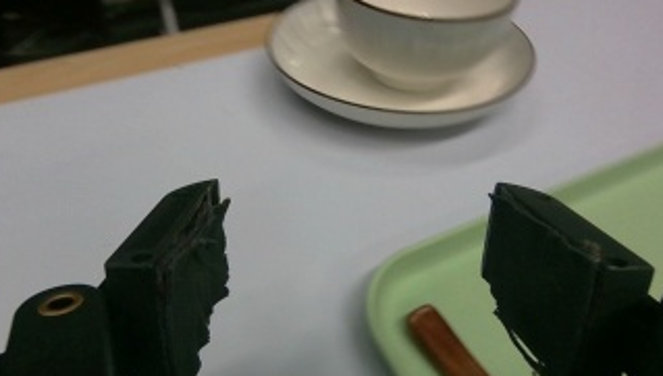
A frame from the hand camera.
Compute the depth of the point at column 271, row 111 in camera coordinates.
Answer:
0.309 meters
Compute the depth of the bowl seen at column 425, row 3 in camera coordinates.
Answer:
0.327 meters
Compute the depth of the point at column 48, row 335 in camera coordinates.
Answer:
0.059 meters
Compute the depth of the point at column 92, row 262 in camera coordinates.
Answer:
0.215 meters
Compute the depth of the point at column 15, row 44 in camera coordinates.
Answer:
1.629 meters
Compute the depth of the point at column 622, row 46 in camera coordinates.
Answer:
0.386 meters
